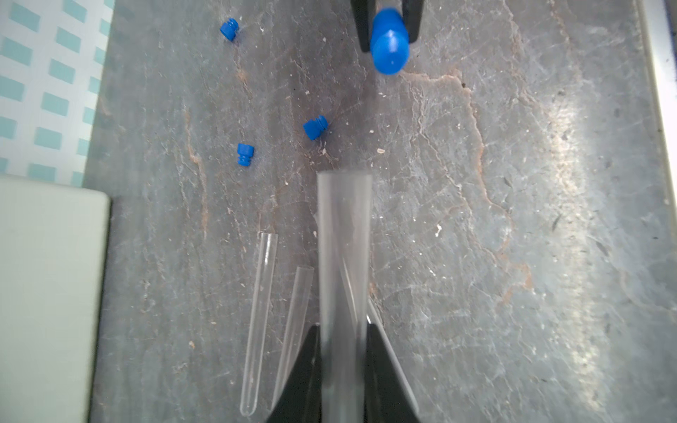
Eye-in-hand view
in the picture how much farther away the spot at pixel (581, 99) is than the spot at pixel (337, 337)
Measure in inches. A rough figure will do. 3
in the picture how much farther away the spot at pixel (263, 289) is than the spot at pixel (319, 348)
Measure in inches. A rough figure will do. 6
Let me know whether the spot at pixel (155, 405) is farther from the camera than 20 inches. nope
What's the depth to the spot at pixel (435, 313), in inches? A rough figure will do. 6
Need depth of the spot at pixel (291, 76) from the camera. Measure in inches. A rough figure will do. 10
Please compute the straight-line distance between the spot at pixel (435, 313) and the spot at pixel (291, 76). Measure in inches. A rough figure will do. 10
